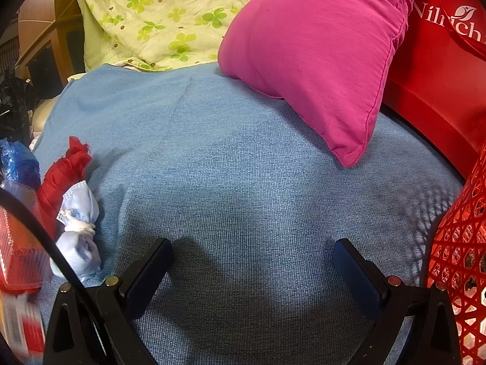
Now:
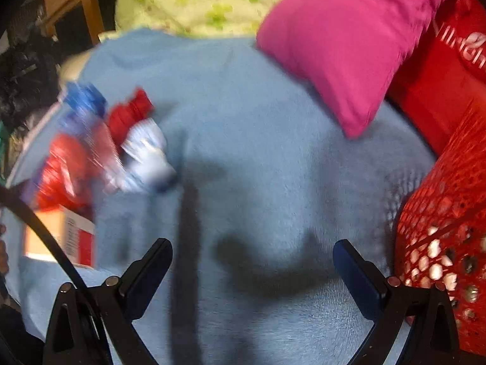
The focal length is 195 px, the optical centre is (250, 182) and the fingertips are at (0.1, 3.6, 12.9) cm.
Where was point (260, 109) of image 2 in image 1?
[220, 147]
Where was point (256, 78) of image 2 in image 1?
[216, 107]
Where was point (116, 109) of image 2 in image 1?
[50, 168]
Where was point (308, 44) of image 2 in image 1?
[274, 50]
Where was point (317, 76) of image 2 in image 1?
[290, 90]
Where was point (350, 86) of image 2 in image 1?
[336, 95]
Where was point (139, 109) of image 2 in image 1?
[74, 166]
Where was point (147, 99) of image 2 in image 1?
[86, 151]
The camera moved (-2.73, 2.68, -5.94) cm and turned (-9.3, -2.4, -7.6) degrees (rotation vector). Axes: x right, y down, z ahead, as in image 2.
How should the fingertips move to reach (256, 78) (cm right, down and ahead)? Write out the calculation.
Same point in image 1: (216, 107)
Lens distortion: too large to triangulate
Depth by eye ≈ 26.9 cm
Right of the camera ≈ 1.0 cm
Down from the camera ≈ -16.1 cm
Offset = (right, down, depth) − fingertips = (1.0, -16.1, 26.9) − (0.1, 3.6, 12.9) = (0.9, -19.7, 14.0) cm
Would the fingertips close on that exact spot? no
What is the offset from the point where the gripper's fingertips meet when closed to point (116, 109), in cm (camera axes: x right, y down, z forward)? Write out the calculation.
Same point in image 1: (50, 168)
Lens distortion: too large to triangulate
Depth by eye ≈ 17.7 cm
Right of the camera ≈ -15.8 cm
Down from the camera ≈ -8.6 cm
Offset = (right, down, depth) − fingertips = (-15.8, -8.6, 17.7) − (0.1, 3.6, 12.9) = (-15.9, -12.2, 4.8) cm
Would the fingertips close on that exact spot? no
